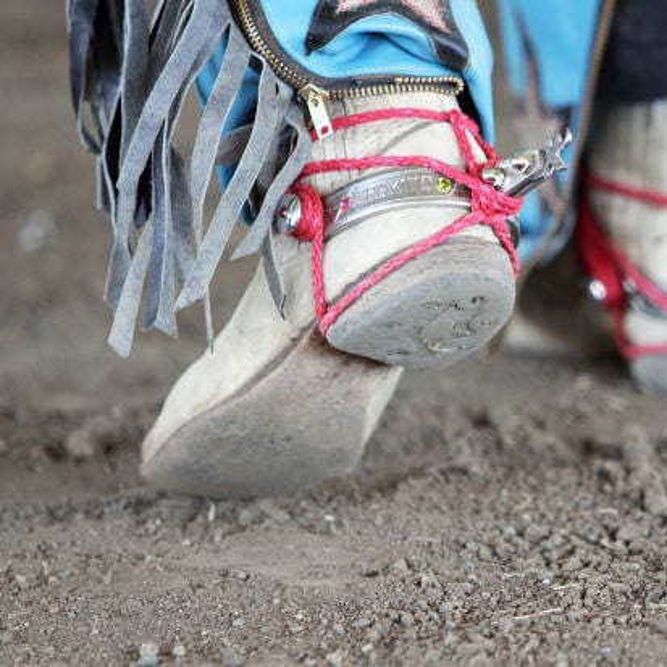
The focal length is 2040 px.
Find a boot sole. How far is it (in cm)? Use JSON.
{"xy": [280, 427], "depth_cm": 76.7}
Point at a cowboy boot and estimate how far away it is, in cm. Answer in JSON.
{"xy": [327, 270], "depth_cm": 74.1}
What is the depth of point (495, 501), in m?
0.828
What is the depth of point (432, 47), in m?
0.751
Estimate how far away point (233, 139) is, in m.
0.756
